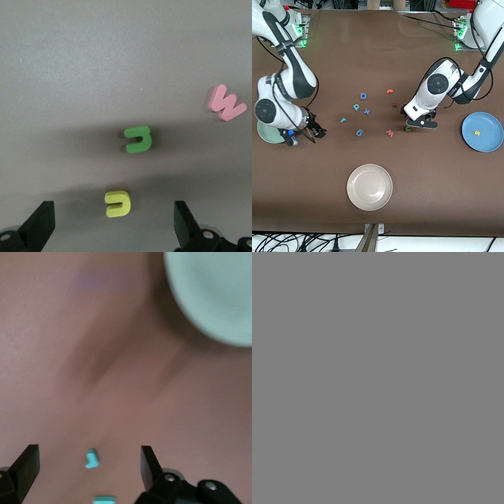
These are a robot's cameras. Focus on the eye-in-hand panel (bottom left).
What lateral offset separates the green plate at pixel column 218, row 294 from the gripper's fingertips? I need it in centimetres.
12.4 cm right.

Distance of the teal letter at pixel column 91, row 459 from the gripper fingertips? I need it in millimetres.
114 mm.

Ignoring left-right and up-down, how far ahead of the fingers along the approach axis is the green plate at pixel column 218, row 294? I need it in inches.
2.0 in.

